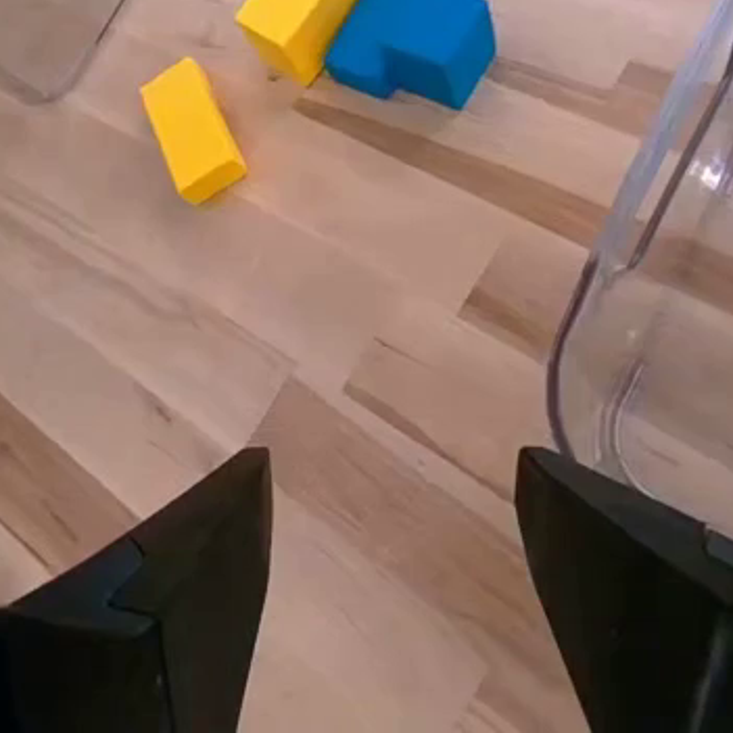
Counting the yellow block at (203, 155) and the blue block at (412, 44), how many lie further right in the image than the blue block at (412, 44): none or one? Return JSON.
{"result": "none"}
Would a block dropped immediately to the image-left of the blue block at (412, 44) crowd the space between the blue block at (412, 44) and the yellow block at (203, 155)? Return JSON.
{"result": "yes"}
